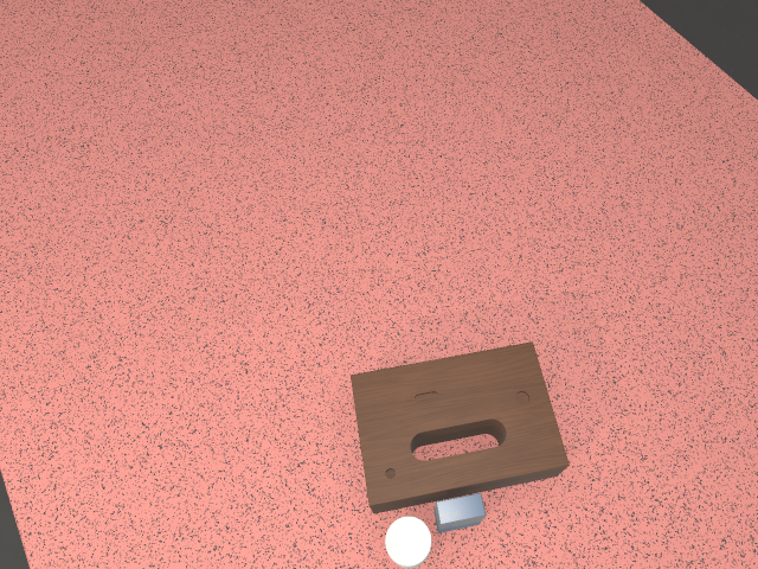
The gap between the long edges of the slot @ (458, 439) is 2.5 cm.
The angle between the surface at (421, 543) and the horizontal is 0 degrees.
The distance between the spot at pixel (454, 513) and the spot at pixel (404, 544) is 5.4 cm.
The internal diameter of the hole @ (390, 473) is 0.9 cm.
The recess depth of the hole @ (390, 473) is 0.6 cm.
